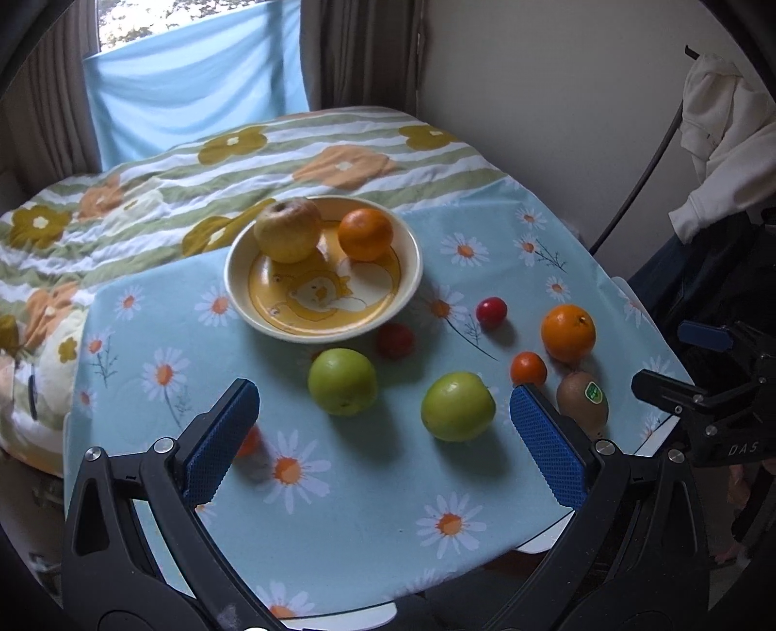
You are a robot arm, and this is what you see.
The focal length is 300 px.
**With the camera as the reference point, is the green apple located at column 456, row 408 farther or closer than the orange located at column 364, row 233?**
Closer.

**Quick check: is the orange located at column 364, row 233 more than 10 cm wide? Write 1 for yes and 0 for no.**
0

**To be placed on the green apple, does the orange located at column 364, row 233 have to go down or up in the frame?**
Down.

